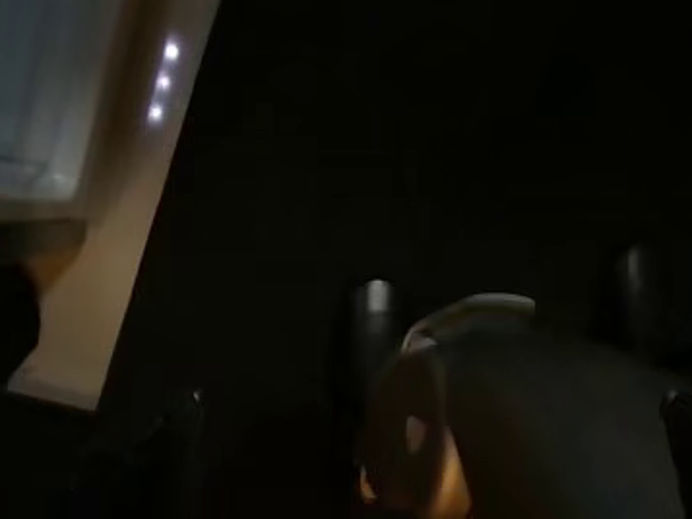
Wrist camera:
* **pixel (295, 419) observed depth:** 643mm
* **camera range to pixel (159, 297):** 621mm
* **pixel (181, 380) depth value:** 628mm
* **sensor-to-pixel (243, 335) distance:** 629mm
